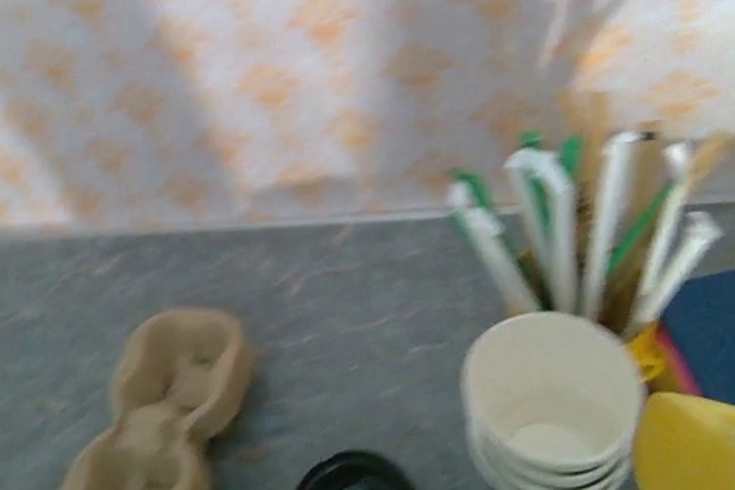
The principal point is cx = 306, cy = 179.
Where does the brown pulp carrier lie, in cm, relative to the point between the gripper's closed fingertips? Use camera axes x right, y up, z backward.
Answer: (-11.6, -16.9, -39.1)
